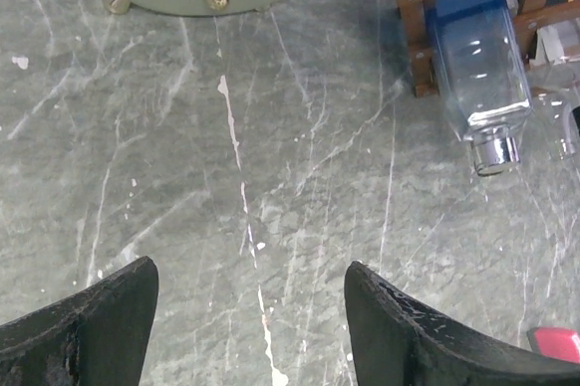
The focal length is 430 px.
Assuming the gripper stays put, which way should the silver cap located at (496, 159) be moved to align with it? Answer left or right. left
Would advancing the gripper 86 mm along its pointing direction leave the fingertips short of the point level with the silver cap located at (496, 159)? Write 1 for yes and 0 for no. 1
